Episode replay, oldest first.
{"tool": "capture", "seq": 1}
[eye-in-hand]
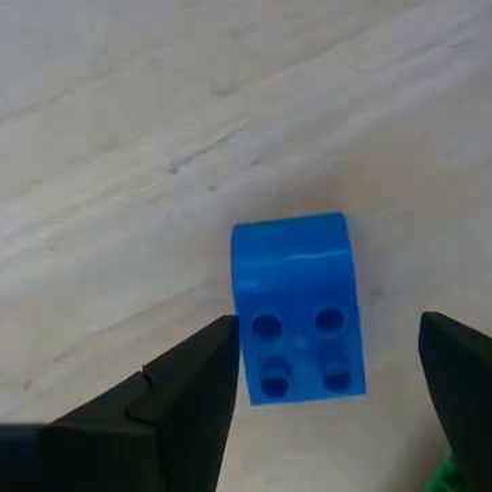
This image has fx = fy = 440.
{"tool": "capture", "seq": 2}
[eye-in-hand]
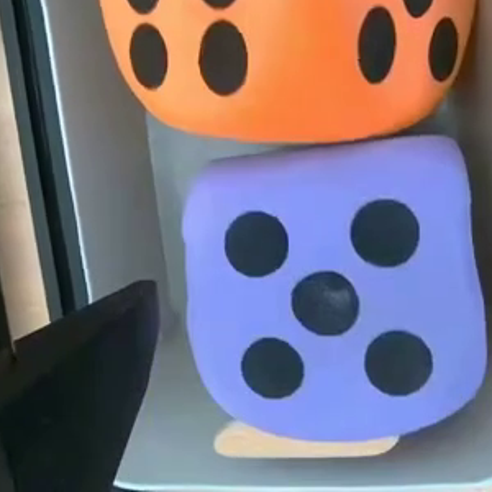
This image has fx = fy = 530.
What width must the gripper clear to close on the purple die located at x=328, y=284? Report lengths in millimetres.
~71 millimeters

